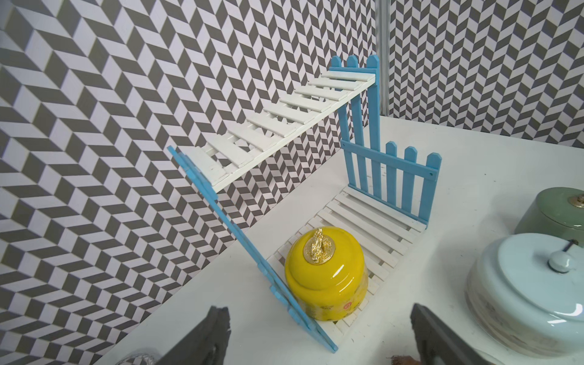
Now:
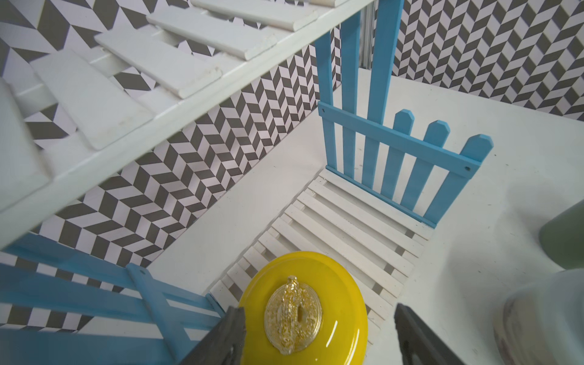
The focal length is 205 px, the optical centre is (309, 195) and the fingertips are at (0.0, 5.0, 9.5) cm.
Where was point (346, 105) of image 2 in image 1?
[357, 140]
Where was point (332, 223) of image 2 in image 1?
[351, 220]
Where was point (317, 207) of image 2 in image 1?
[340, 211]
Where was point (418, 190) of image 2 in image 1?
[410, 196]
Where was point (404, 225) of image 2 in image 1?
[403, 222]
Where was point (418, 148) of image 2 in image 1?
[402, 164]
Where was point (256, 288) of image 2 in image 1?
[298, 241]
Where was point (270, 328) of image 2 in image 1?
[306, 253]
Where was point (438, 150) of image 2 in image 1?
[413, 164]
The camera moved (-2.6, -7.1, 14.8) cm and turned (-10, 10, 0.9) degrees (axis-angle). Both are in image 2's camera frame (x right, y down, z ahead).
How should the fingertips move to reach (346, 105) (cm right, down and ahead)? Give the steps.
Same point in image 1: (357, 140)
Lens distortion: small
Corrected for the turn = (357, 140) rotated by (10, -10, -0.9) degrees = (321, 101)
Disparity in x = 321 − 346 = -25 px
Pixels from centre = 321 − 309 = 12 px
Depth = (focal length × move right − pixels from centre × move ahead) ÷ disparity = (205 × (-2.6) − 12 × 14.8) ÷ (-25) = (-533 − 177.6) ÷ (-25) = -710.6 ÷ (-25) = 28.4 cm
Right of the camera ≈ 5.2 cm
Down from the camera ≈ -11.9 cm
Offset = (right, down, depth) − fingertips = (5.2, -11.9, 28.4) − (0.0, 5.0, 9.5) = (5.2, -16.9, 18.9) cm
Would closing now pinch that exact spot? no
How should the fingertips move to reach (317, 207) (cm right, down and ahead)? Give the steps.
Same point in image 1: (340, 211)
Lens distortion: small
Corrected for the turn = (340, 211) rotated by (10, -10, -0.9) degrees = (304, 175)
Disparity in y = 175 − 207 = -32 px
Pixels from centre = 175 − 195 = -20 px
Depth = (focal length × move down − pixels from centre × move ahead) ÷ disparity = (205 × (-7.1) − (-20) × 14.8) ÷ (-32) = (-1455.5 − (-296)) ÷ (-32) = -1159.5 ÷ (-32) = 36.2 cm
Right of the camera ≈ 1.4 cm
Down from the camera ≈ 1.9 cm
Offset = (right, down, depth) − fingertips = (1.4, 1.9, 36.2) − (0.0, 5.0, 9.5) = (1.4, -3.1, 26.7) cm
Would closing now pinch that exact spot? no
